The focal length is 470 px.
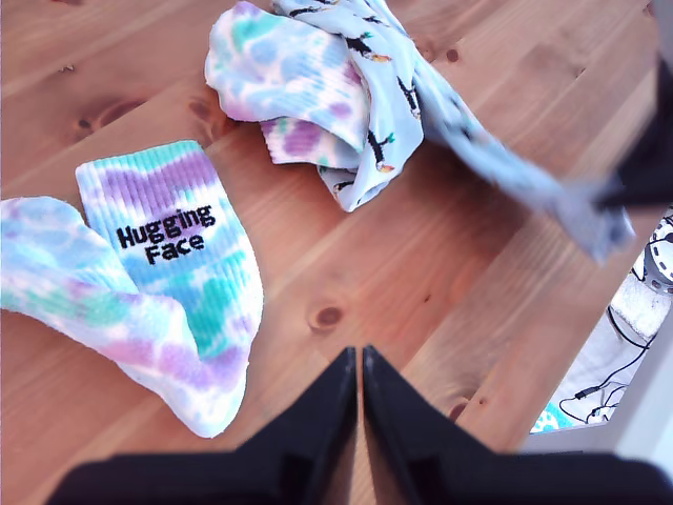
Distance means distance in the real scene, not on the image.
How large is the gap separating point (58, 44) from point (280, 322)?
0.22 m

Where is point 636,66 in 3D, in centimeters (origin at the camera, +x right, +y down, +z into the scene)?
(28.0, -18.3, 45.6)

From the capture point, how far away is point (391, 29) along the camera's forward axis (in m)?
0.30

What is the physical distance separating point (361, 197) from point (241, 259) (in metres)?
0.08

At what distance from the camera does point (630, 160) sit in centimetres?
25.4

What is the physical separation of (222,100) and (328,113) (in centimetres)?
7.4

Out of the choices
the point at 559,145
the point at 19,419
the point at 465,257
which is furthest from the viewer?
the point at 559,145

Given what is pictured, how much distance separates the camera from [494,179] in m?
0.32

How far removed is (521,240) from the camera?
0.35 meters

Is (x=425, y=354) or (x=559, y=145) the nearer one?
(x=425, y=354)

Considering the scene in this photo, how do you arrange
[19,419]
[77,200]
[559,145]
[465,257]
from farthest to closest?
[559,145] → [465,257] → [77,200] → [19,419]

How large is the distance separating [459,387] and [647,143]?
171 millimetres

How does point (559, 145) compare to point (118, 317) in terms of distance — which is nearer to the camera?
point (118, 317)

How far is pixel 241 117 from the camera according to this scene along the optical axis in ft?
0.94

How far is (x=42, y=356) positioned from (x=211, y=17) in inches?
9.69

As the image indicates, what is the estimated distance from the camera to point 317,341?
0.922 feet

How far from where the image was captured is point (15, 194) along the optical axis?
261mm

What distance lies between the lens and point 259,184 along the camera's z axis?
0.30m

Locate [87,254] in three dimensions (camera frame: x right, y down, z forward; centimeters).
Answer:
(-11.4, -0.2, 21.2)

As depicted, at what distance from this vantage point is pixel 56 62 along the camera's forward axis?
0.961 ft

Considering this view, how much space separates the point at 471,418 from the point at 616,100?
0.32 meters

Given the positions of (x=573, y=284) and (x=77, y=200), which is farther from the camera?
(x=573, y=284)

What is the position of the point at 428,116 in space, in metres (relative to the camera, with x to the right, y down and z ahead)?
(0.058, -0.097, 0.324)
